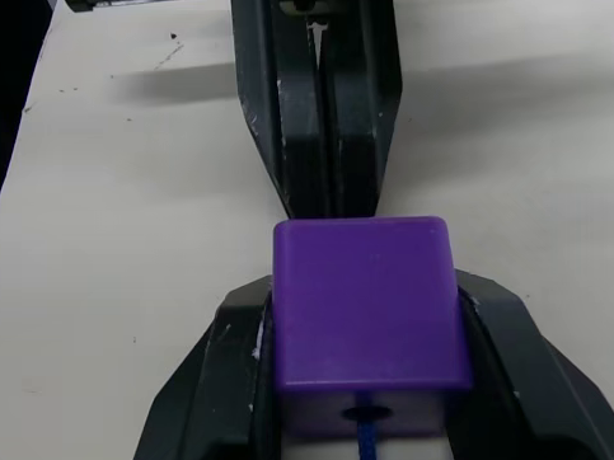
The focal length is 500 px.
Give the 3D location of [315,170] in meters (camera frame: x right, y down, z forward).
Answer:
(0.002, -0.011, 0.093)

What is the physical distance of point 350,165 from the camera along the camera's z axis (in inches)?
3.68

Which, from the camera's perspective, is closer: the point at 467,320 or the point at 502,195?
the point at 467,320

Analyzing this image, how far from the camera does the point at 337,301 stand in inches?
2.94

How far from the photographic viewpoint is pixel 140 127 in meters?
0.14

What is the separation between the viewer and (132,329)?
104 millimetres

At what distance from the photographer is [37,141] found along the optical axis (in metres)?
0.14

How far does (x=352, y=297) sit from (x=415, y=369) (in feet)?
0.04

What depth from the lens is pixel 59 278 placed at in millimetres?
113

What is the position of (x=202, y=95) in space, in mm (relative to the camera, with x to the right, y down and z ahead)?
(-31, -40, 150)

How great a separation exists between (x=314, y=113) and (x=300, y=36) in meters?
0.02

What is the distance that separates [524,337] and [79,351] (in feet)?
0.28

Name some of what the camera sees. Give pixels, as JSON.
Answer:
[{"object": "lace", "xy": [368, 458]}]

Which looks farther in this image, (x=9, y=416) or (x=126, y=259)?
(x=126, y=259)

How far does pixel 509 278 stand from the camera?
106 mm

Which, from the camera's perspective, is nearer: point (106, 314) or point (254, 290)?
point (254, 290)

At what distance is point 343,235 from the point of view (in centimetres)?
8.1
